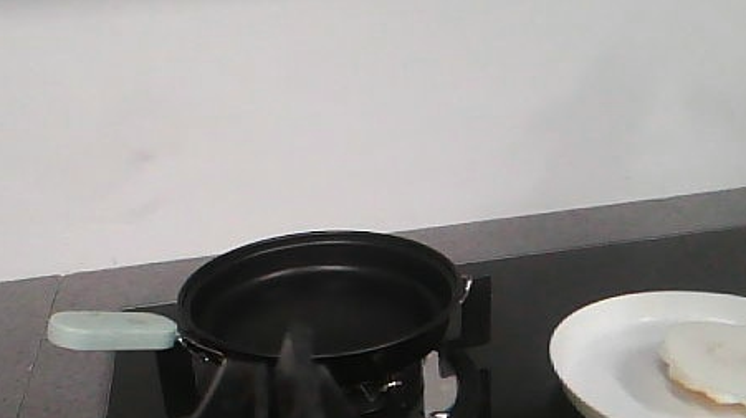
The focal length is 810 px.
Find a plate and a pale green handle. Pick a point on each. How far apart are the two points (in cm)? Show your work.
Plate: pixel (606, 361), depth ≈ 52.5 cm
Pale green handle: pixel (85, 331), depth ≈ 38.8 cm
Gap across the image ≈ 30.5 cm
Depth gap = 52.5 − 38.8 = 13.7 cm
Total distance = √(gap across the image² + depth gap²) = √(30.5² + 13.7²) = 33.4 cm
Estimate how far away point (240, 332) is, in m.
0.490
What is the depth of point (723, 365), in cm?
51.2
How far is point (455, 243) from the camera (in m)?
0.752
